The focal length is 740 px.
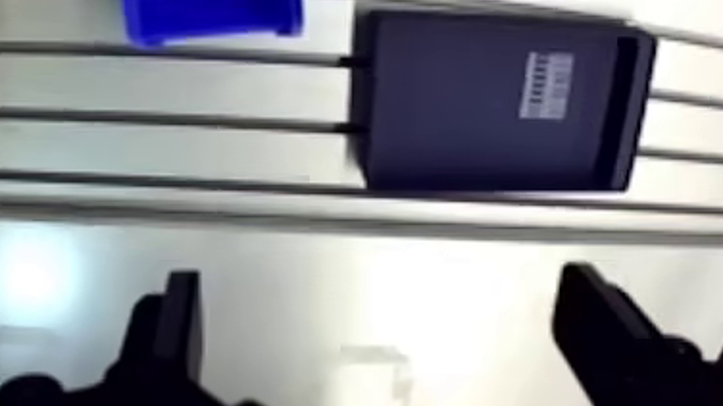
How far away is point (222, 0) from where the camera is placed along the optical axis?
454 millimetres

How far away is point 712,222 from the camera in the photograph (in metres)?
0.625

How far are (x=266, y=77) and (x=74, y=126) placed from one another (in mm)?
141

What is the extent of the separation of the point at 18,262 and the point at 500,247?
380mm

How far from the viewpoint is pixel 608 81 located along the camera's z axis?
0.532m

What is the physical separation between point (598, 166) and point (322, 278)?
0.769ft

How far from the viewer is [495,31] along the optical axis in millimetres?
501

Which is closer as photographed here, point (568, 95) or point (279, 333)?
point (568, 95)

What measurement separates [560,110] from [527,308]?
0.179 meters

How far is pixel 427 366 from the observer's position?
2.076 feet

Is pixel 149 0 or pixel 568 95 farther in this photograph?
pixel 568 95

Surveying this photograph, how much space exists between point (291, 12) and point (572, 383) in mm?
456

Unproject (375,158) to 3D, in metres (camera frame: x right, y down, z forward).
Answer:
(0.010, -0.031, 0.527)

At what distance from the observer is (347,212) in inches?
22.10

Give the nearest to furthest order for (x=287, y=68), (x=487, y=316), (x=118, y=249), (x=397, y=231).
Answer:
1. (x=287, y=68)
2. (x=118, y=249)
3. (x=397, y=231)
4. (x=487, y=316)

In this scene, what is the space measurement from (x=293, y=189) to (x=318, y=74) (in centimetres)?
9.3

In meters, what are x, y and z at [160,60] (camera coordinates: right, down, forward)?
(-0.135, -0.097, 0.482)

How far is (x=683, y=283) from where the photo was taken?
0.635 meters

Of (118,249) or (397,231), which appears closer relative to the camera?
(118,249)

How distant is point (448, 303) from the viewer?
60.4 cm

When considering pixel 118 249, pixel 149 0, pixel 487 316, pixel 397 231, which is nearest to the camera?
pixel 149 0

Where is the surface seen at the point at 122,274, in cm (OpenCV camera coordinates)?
(-18.2, 5.5, 54.4)

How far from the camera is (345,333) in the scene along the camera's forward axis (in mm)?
603
